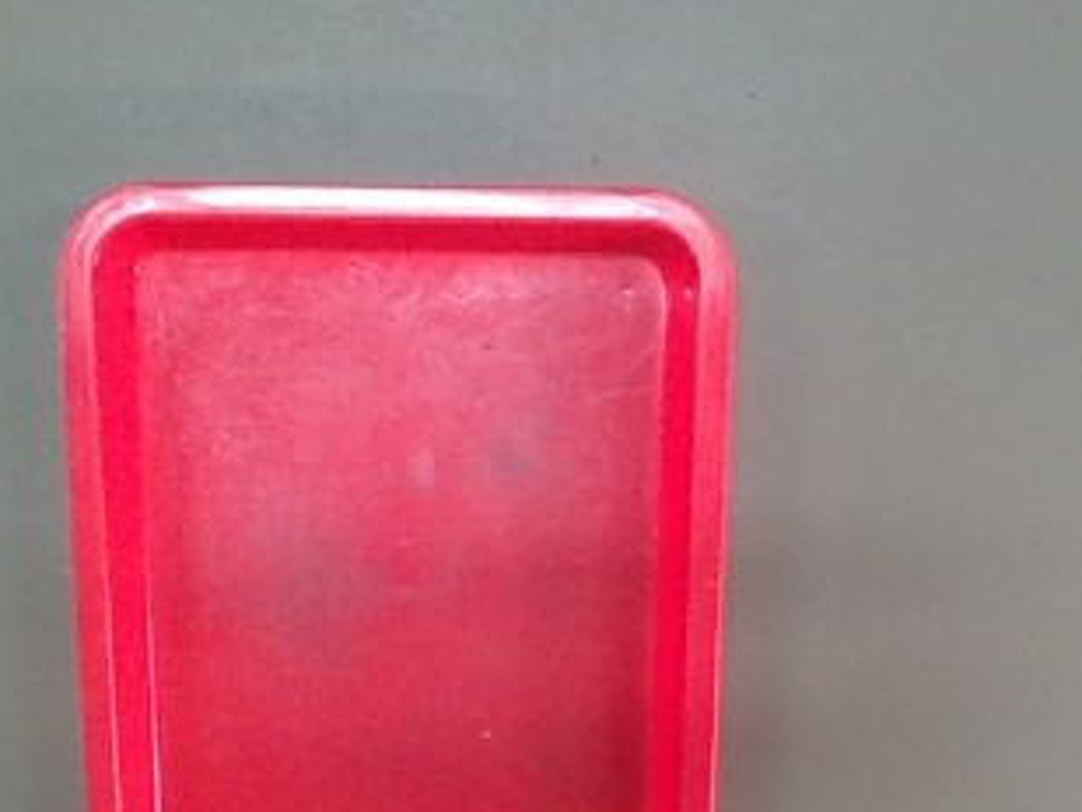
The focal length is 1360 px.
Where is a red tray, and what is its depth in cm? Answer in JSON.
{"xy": [397, 435], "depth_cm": 56.9}
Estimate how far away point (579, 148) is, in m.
0.548
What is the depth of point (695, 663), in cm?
56.6
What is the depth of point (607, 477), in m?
0.575
